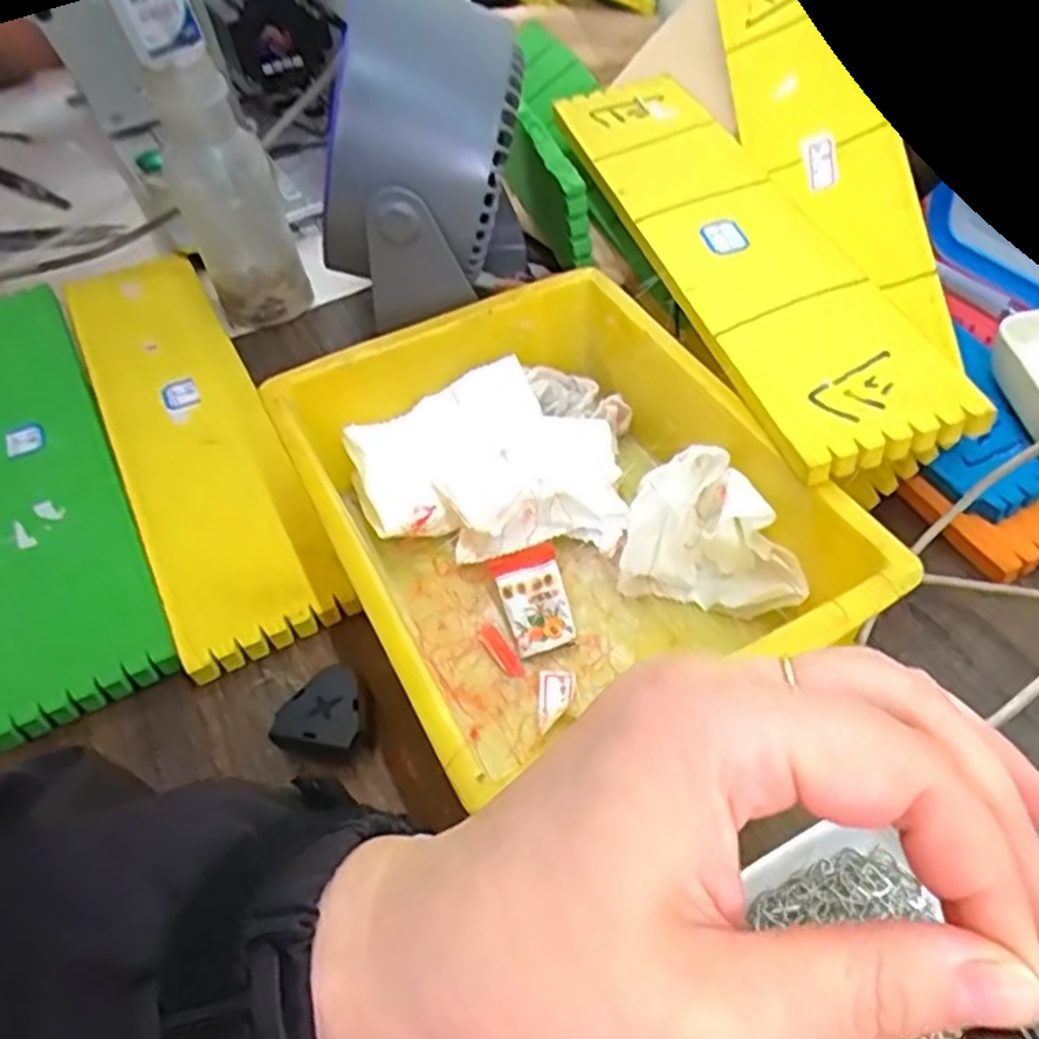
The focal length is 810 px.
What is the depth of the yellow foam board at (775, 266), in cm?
41.1
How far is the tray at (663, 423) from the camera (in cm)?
35.0
